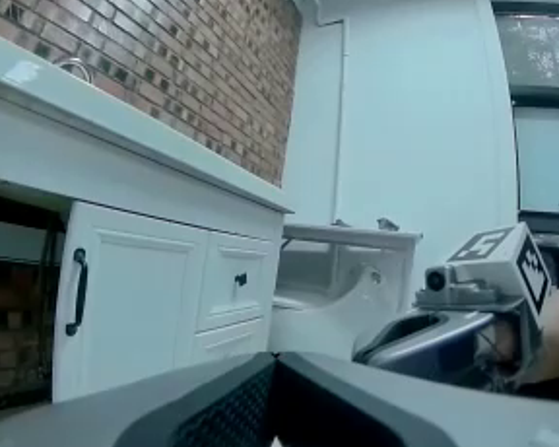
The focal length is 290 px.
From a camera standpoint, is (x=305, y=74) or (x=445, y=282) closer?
(x=445, y=282)

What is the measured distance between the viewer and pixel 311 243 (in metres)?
1.807

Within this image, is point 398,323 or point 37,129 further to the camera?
point 37,129

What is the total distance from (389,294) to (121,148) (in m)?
1.154

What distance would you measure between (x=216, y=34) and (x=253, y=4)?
53.4 centimetres

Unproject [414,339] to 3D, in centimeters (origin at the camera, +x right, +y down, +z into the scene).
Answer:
(9.3, 8.1, 19.0)

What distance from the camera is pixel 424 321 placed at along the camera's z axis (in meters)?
0.238

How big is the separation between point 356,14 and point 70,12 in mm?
2277

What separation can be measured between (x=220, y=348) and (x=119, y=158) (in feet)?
1.686

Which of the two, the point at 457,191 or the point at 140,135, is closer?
the point at 140,135

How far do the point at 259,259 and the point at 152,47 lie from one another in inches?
33.65

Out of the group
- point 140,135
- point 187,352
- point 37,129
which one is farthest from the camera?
point 187,352

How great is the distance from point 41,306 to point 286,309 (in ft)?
2.681

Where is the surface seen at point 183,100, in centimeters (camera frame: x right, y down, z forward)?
(-38.9, -50.1, 108.8)

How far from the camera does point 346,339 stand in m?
1.132

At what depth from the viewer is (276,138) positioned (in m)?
1.906

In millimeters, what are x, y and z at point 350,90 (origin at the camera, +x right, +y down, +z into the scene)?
(532, -972, 2001)

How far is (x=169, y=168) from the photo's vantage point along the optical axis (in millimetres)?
511

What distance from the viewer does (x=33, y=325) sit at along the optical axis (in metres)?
0.581

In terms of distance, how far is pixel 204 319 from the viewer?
639 millimetres

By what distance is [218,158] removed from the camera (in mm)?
587

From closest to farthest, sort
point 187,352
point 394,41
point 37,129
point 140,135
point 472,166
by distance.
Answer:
1. point 37,129
2. point 140,135
3. point 187,352
4. point 472,166
5. point 394,41

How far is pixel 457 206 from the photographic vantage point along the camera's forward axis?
5.112 ft
